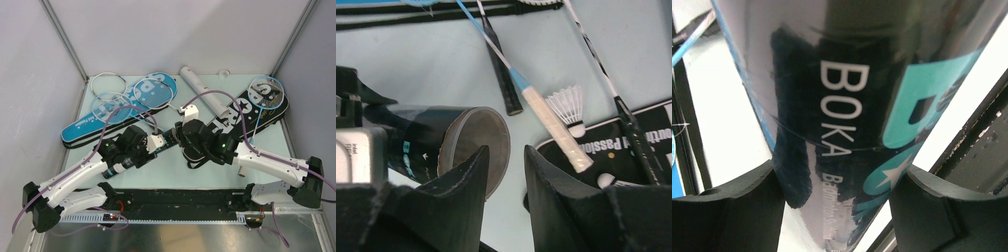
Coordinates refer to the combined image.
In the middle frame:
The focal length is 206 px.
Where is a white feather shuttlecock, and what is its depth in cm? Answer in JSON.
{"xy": [570, 105], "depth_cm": 32.1}
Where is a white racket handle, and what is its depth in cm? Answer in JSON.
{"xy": [552, 125], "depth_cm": 32.9}
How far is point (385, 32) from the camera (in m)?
0.430
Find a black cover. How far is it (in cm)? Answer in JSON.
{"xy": [630, 152], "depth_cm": 33.1}
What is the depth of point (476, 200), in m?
0.100
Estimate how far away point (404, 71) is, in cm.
41.1
